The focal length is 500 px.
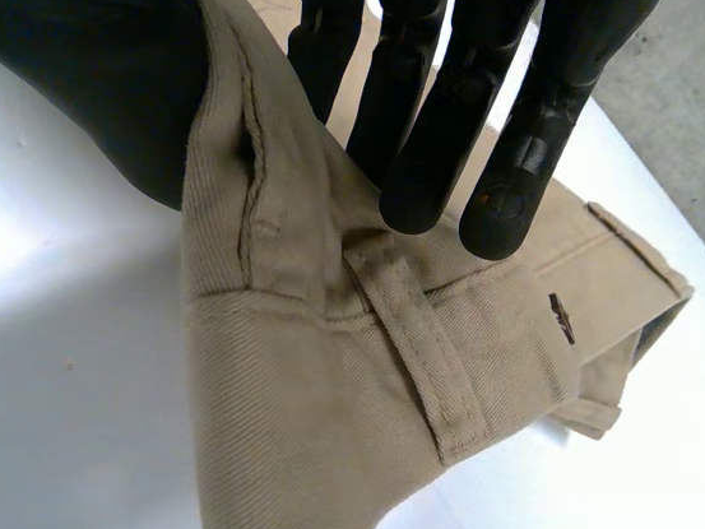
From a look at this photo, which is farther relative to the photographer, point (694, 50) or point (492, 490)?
point (694, 50)

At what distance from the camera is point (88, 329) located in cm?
17.1

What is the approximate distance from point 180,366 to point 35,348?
4.7cm

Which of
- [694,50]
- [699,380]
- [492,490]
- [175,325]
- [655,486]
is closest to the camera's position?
[175,325]

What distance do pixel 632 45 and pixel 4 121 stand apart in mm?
631

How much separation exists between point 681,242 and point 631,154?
4.70 inches

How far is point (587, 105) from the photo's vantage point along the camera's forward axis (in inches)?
23.36

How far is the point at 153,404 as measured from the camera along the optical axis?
6.82 inches

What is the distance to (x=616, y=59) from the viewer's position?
1.934 ft

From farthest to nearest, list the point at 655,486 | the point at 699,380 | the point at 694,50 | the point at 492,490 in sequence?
the point at 694,50
the point at 699,380
the point at 655,486
the point at 492,490

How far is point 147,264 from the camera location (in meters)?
0.193

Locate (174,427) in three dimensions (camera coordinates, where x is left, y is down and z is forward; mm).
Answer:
(62, 56, 174)

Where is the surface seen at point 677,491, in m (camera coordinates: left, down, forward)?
(-0.207, 0.144, 0.329)

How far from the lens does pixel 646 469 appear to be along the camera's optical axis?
320 mm

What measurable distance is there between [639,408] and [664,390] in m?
0.047

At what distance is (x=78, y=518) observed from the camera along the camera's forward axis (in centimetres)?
14.8

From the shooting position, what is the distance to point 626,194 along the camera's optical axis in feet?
1.712

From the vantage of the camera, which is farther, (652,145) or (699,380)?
(652,145)

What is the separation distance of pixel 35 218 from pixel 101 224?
0.022 metres

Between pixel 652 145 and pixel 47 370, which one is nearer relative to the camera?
pixel 47 370

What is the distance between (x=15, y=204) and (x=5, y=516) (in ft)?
0.332

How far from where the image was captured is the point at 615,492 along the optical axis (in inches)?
11.53

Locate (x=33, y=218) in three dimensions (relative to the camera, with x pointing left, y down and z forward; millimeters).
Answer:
(115, -16, 176)
